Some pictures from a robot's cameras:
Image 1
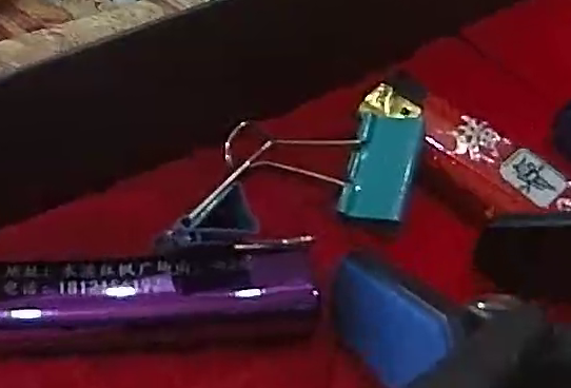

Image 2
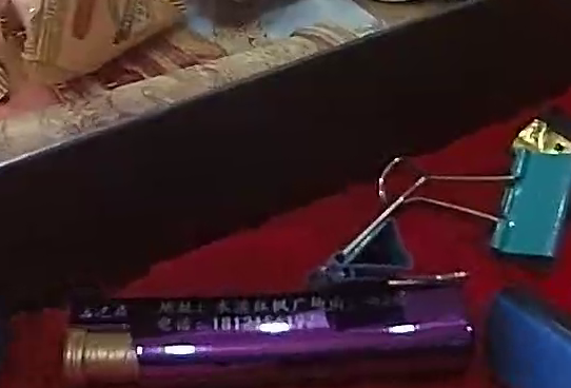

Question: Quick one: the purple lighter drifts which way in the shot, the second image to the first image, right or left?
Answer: left

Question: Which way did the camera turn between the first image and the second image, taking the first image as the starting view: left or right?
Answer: left

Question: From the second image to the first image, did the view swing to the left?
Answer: no

